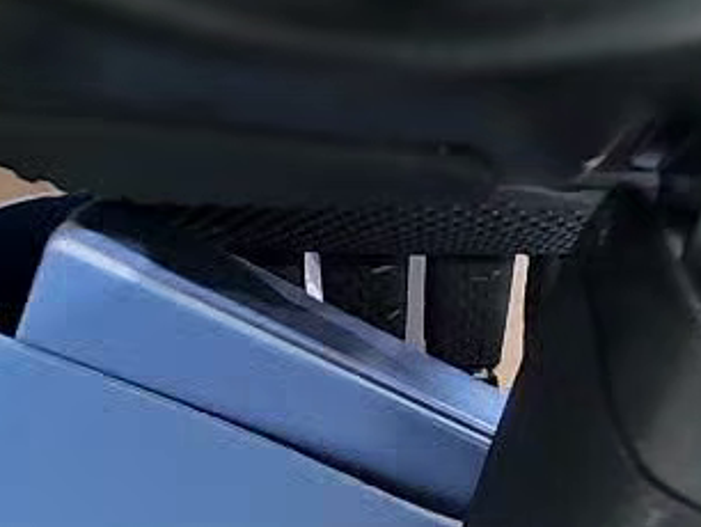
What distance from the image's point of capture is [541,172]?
2.60 inches

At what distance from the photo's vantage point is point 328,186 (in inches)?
2.74

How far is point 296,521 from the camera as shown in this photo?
104 millimetres

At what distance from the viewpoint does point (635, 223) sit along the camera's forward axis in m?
0.063

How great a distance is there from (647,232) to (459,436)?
0.047 metres

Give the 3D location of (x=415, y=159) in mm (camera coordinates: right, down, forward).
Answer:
(6, -9, 65)

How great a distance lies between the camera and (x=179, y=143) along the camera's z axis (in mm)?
67

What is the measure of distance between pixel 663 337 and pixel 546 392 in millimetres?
15

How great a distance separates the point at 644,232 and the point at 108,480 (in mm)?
86

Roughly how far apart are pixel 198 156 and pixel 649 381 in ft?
0.151

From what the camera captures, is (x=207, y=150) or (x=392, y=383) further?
(x=392, y=383)

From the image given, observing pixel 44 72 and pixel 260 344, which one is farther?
pixel 260 344

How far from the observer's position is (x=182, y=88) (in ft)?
0.199

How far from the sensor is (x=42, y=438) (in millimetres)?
104

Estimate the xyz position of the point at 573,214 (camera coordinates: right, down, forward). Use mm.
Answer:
(37, -8, 115)

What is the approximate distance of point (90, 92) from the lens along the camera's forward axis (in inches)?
2.46

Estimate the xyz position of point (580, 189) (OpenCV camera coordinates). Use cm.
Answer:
(2.3, -0.7, 6.9)

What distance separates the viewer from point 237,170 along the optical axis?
0.228ft

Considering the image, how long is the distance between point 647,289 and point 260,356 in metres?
0.053
